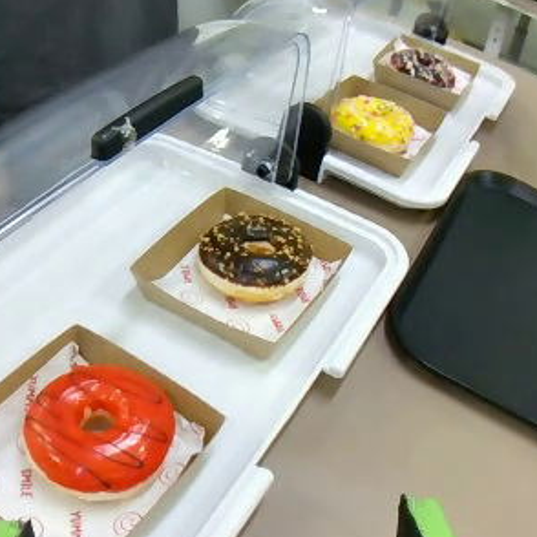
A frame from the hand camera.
**Question:** Which one's nearer, the red-iced donut @ [101, 424] or the yellow donut @ [373, 119]?
**Answer:** The red-iced donut

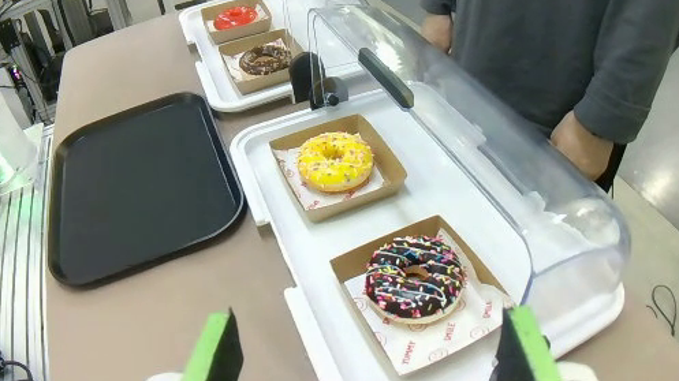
**Question:** Which one's nearer, the yellow donut @ [336, 163] or the sprinkled chocolate donut @ [414, 280]?
**Answer:** The sprinkled chocolate donut

